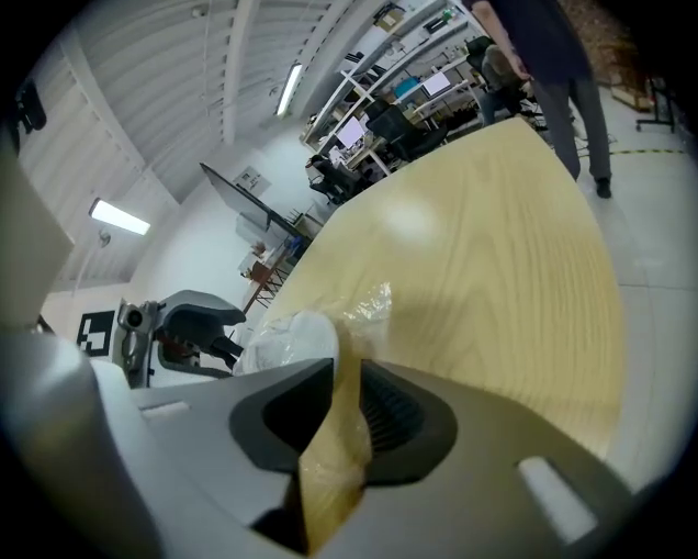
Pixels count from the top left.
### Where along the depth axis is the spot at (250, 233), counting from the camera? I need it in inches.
The estimated depth of the spot at (250, 233) from the camera is 93.2 inches.

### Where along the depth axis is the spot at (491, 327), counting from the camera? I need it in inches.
The estimated depth of the spot at (491, 327) from the camera is 3.1 inches.

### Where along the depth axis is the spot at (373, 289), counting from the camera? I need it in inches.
The estimated depth of the spot at (373, 289) from the camera is 7.3 inches.

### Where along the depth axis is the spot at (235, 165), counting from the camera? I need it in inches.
The estimated depth of the spot at (235, 165) from the camera is 94.6 inches.

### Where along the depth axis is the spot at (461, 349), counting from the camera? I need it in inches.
The estimated depth of the spot at (461, 349) from the camera is 3.4 inches.

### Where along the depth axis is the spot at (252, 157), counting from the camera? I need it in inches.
The estimated depth of the spot at (252, 157) from the camera is 101.3 inches.

